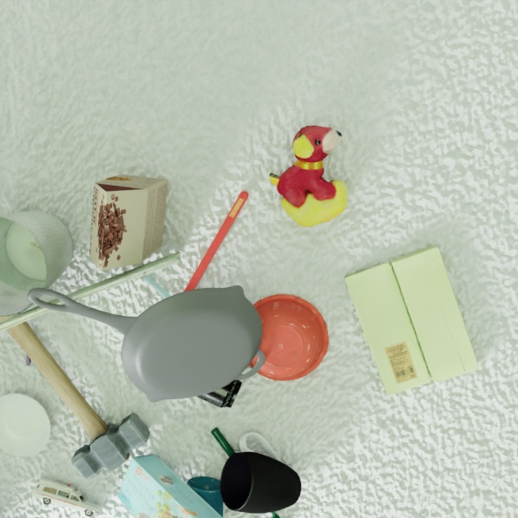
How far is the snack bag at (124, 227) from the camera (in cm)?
103.5
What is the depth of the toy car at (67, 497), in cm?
125.2
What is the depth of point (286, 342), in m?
1.103
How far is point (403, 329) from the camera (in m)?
1.091
